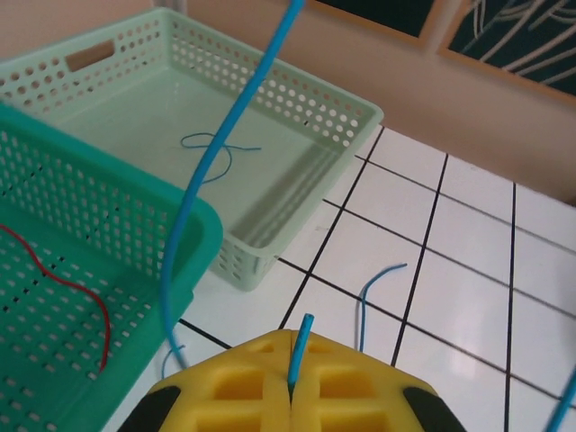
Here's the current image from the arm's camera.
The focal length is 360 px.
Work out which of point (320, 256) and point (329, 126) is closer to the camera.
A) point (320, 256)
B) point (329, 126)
A)
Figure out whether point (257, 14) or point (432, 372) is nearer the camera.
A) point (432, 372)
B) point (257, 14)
A)
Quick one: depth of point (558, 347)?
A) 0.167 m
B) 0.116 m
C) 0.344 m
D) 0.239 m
C)
